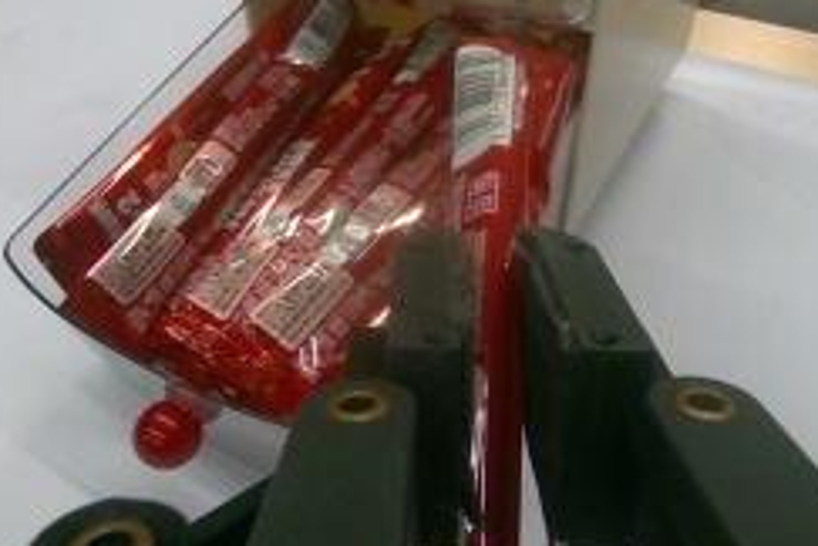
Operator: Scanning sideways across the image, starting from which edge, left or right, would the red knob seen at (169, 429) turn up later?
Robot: right
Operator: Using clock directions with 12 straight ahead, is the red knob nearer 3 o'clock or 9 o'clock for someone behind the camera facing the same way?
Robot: 9 o'clock
